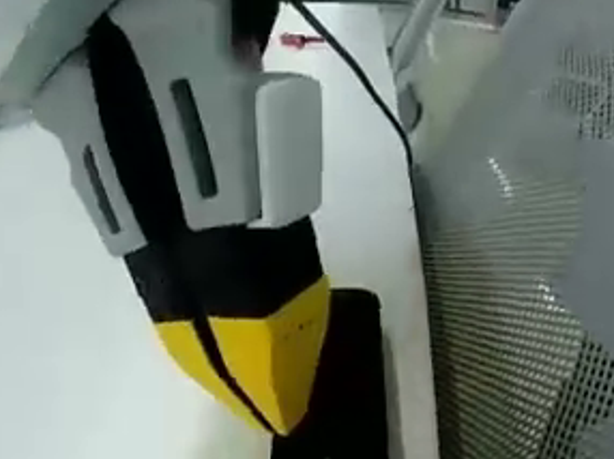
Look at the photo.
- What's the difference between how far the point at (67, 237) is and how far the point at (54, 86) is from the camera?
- 14.7 cm
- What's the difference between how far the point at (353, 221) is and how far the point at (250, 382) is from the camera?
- 13.5 cm
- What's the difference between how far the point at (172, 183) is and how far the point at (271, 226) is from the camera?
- 2.5 cm
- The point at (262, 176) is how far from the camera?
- 9.1 cm
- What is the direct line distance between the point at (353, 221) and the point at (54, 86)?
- 17.7 cm
